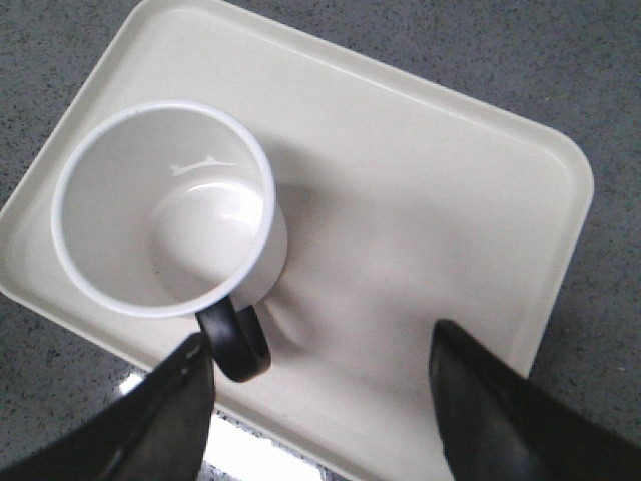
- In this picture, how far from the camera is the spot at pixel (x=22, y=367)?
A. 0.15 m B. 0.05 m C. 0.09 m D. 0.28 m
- D.
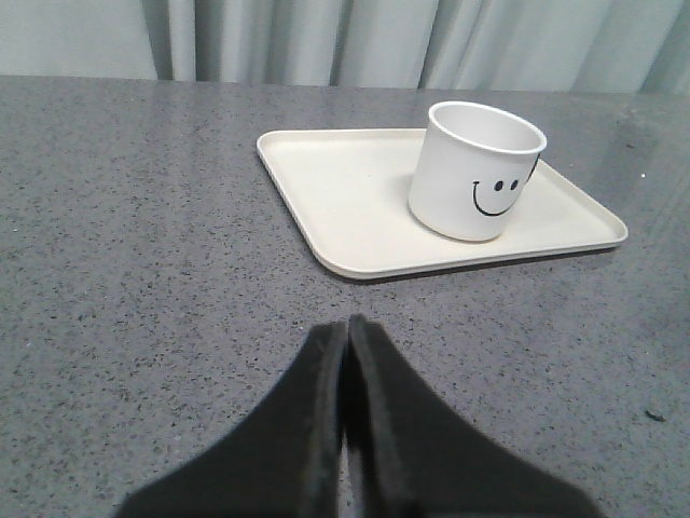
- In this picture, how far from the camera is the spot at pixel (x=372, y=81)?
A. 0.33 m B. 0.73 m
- B.
